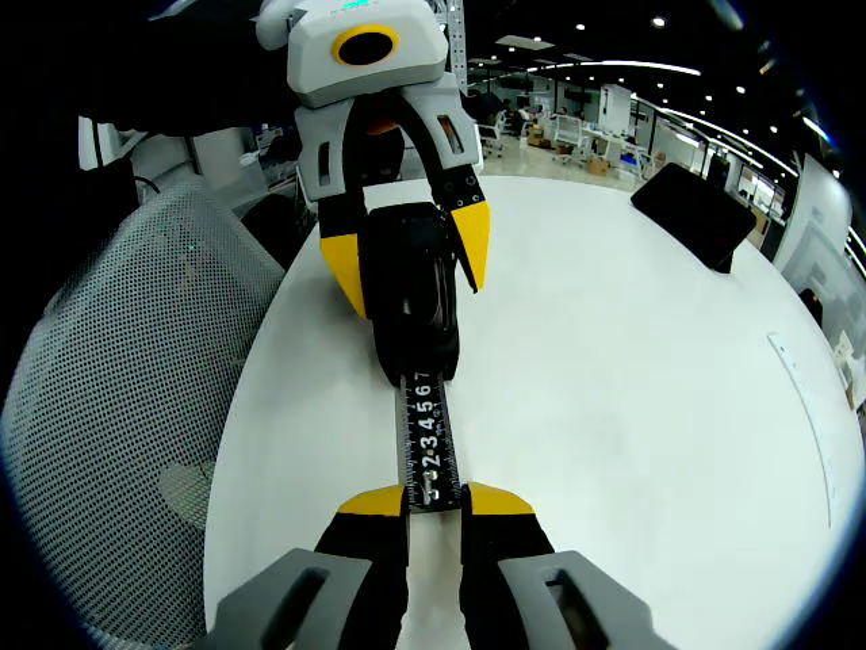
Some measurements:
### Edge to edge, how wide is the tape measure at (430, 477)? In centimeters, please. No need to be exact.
2 cm.

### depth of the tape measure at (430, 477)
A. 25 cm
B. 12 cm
B

